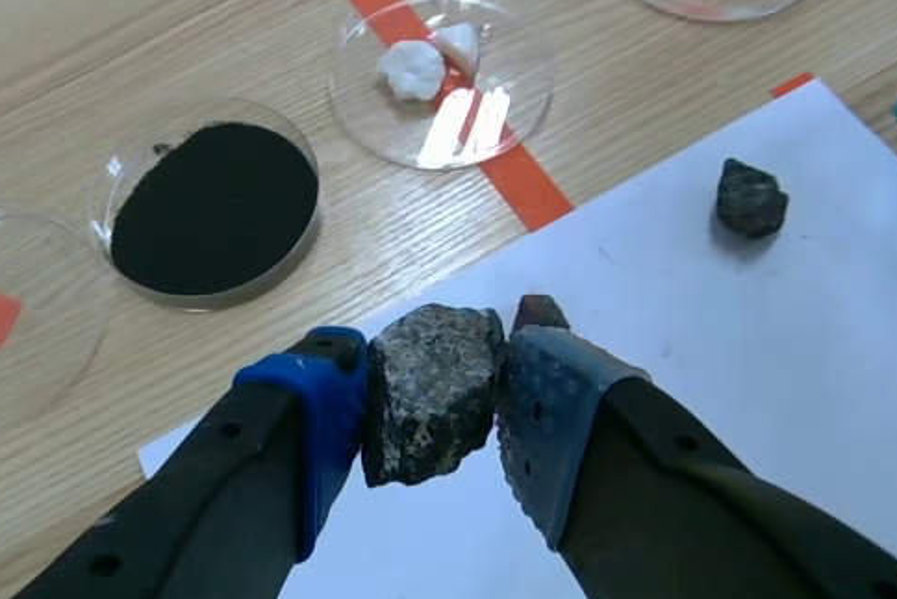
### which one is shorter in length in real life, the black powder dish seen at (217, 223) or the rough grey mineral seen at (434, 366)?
the rough grey mineral

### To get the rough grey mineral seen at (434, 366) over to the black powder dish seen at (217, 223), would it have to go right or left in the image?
left

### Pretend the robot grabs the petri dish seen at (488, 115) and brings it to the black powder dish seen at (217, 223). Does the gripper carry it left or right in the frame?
left

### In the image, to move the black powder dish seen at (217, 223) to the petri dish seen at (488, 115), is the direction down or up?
up

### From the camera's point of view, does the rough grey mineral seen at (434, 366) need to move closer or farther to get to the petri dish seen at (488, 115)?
farther

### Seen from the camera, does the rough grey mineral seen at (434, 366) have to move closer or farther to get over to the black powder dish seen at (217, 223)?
farther

